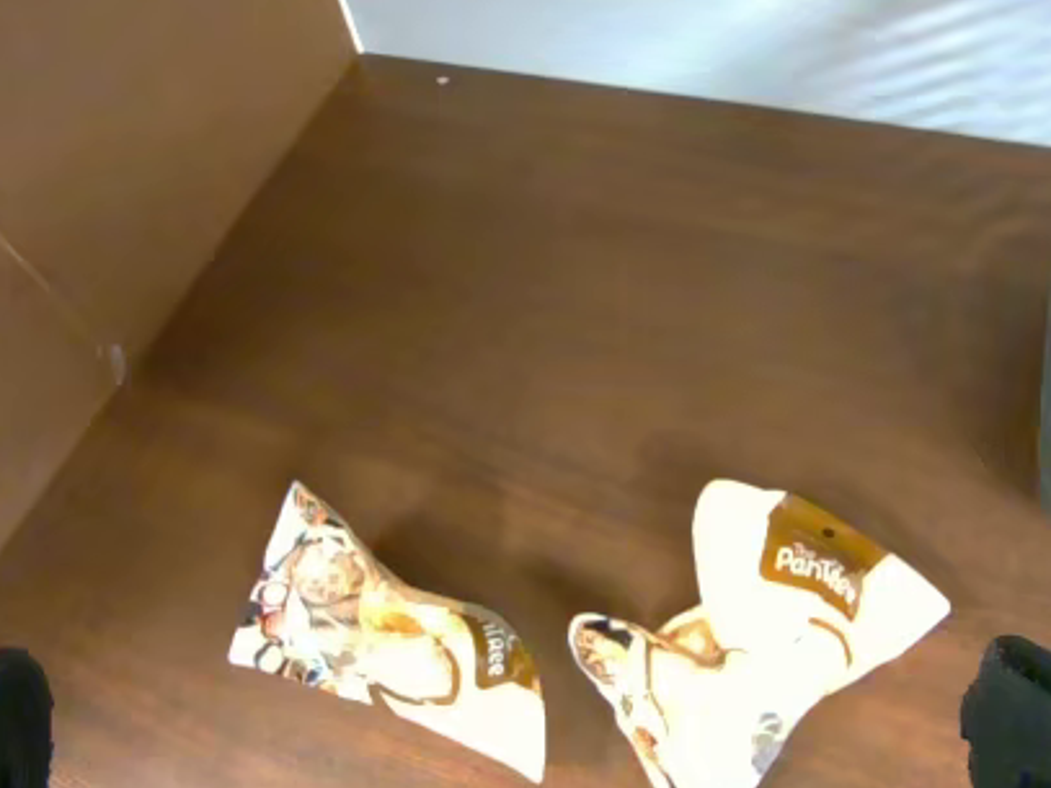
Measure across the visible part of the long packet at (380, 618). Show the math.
Real size ≈ 18.1 cm
Edges: (262, 572), (539, 680)
Size in pixels = √((539 - 262)² + (680 - 572)²) = 297 px
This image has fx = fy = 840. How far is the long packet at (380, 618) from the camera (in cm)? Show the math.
Depth = focal length · real size / size in pixels = 840 · 18.1 / 297 = 51.2 cm
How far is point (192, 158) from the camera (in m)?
0.70
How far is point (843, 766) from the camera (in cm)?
46.2
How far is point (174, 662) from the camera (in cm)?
54.9
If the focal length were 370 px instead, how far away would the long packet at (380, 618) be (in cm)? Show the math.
Depth = focal length · real size / size in pixels = 370 · 18.1 / 297 = 22.5 cm
